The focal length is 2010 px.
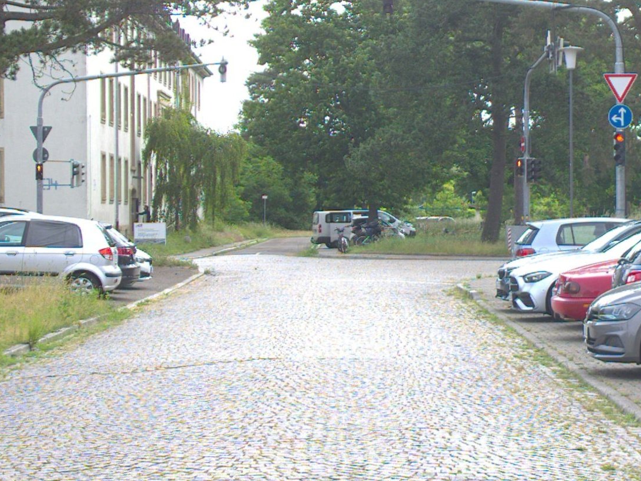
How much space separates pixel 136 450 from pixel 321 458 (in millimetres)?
1196

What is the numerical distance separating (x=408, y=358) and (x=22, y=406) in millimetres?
6161

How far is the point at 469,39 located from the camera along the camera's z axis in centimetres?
7439

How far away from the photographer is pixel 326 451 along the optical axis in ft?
42.8

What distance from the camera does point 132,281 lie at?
3402cm

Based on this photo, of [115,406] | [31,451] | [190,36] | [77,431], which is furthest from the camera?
[190,36]

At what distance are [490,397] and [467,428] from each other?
249 centimetres

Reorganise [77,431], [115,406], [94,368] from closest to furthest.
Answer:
[77,431], [115,406], [94,368]

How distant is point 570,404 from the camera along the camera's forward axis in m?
17.0

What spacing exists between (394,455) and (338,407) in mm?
3199

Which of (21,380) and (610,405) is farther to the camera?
(21,380)

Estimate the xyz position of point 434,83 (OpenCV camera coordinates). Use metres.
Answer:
(4.47, -6.12, 78.62)

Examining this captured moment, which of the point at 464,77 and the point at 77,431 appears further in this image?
the point at 464,77

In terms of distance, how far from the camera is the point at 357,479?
11.8 m

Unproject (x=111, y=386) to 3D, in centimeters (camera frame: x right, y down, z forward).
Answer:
(-188, 131, 1818)

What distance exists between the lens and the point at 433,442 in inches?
532

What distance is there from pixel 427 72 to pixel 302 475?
6600 cm

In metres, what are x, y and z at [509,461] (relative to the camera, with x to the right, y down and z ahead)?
(1.20, 1.39, 12.68)

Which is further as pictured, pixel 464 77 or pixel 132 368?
pixel 464 77

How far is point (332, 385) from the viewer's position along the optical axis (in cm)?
1787

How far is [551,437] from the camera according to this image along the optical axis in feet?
46.7

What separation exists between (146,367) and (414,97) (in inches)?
2257

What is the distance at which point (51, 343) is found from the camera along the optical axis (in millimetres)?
23921
